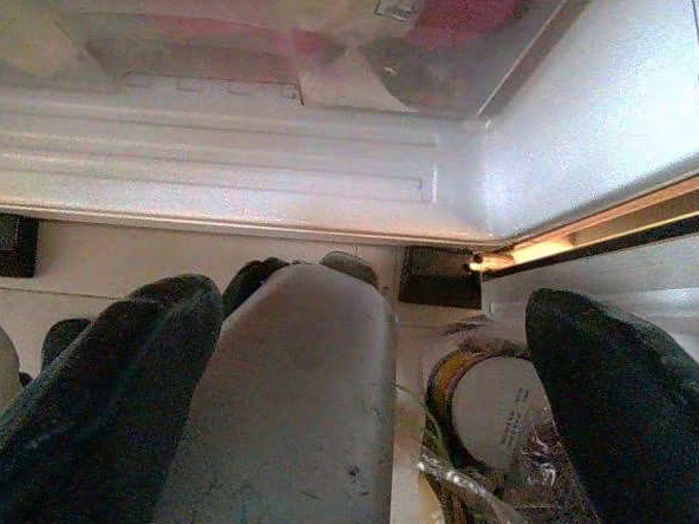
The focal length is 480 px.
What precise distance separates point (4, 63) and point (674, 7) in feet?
1.643

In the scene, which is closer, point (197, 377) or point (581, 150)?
point (197, 377)

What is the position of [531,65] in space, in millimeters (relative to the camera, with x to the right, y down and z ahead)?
(135, -145, 352)

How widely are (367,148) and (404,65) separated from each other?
0.251 feet

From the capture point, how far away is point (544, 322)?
0.097 meters

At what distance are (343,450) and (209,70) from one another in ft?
1.321

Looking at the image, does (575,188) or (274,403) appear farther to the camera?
(575,188)

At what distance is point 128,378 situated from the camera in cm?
6.4

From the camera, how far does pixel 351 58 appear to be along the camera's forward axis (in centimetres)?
41.8

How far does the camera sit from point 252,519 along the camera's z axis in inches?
3.34

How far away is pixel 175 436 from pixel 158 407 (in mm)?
11

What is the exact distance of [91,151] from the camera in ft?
1.424

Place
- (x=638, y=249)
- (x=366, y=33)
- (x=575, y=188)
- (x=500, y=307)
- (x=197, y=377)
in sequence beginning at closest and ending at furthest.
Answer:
(x=197, y=377), (x=638, y=249), (x=575, y=188), (x=366, y=33), (x=500, y=307)

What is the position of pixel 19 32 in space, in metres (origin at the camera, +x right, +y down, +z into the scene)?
(-0.287, -0.200, 0.411)

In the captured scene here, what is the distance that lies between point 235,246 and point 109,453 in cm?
46.2

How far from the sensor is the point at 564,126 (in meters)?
0.318

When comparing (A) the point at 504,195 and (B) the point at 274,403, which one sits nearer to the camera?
(B) the point at 274,403

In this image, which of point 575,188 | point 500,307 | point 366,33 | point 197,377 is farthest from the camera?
point 500,307

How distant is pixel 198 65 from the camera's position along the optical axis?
1.385 feet

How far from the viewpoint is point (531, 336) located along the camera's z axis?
103 mm

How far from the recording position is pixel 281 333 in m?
0.138

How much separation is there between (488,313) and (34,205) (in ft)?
1.501

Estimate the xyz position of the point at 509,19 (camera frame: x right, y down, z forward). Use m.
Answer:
(0.112, -0.169, 0.333)
